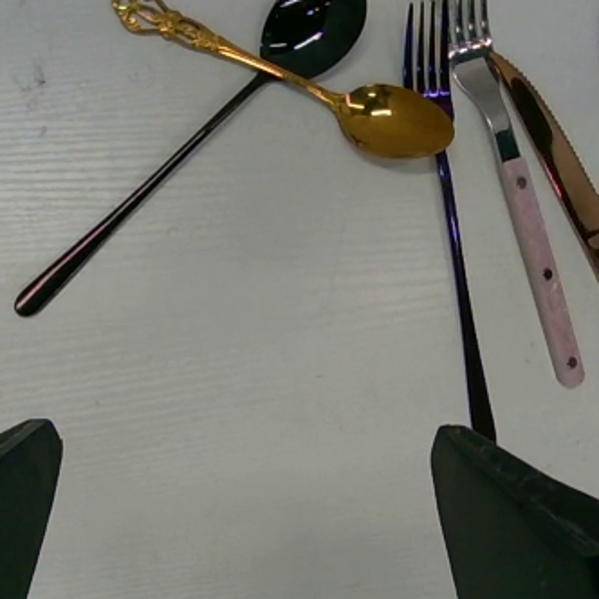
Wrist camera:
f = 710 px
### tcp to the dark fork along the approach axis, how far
~0.242 m

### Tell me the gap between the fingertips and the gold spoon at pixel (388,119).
~0.216 m

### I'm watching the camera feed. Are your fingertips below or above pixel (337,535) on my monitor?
above

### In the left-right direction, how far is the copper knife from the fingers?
0.167 m to the right

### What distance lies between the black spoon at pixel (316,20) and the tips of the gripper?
~0.229 m

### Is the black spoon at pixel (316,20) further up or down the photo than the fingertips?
up

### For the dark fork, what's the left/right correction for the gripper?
0.079 m to the right

